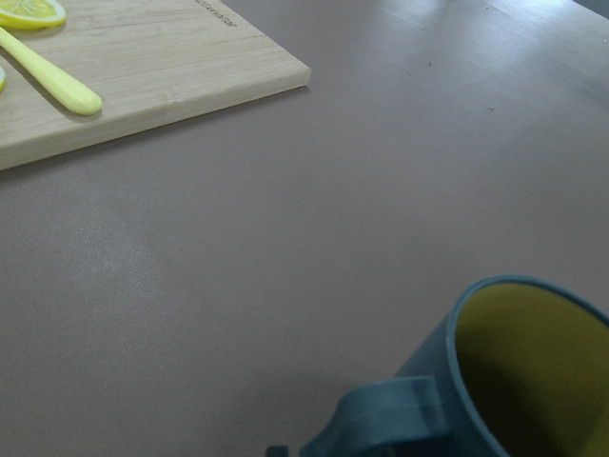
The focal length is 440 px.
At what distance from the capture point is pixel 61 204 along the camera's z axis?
247 mm

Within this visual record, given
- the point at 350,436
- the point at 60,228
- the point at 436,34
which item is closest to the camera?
the point at 350,436

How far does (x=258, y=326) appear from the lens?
23.0 centimetres

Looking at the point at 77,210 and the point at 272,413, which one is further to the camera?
the point at 77,210

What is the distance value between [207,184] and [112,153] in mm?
63

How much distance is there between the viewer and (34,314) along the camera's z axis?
20.2 centimetres

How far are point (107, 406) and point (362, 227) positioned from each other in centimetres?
18.6

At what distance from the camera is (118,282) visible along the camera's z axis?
22.5 cm

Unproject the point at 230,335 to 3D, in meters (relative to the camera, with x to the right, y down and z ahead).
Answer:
(-0.037, 0.052, 0.222)

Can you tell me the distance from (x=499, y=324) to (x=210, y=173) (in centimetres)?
20.3

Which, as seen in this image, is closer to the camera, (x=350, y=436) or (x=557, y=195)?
(x=350, y=436)

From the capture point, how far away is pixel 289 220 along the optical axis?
28.8cm

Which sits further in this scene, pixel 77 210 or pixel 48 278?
pixel 77 210

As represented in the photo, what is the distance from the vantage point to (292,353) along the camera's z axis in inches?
8.82

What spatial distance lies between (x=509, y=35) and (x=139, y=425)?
0.76 metres

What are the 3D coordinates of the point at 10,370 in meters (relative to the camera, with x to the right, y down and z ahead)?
(-0.122, 0.058, 0.183)

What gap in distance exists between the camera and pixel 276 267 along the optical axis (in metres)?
0.26

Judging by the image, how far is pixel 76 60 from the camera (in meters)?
0.31

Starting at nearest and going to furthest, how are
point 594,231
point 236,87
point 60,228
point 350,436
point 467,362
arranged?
point 350,436
point 467,362
point 60,228
point 236,87
point 594,231

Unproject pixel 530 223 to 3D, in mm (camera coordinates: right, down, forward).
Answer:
(184, -6, 362)

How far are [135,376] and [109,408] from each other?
16 mm

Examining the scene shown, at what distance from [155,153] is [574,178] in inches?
15.41

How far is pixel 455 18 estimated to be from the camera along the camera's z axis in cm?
68.6
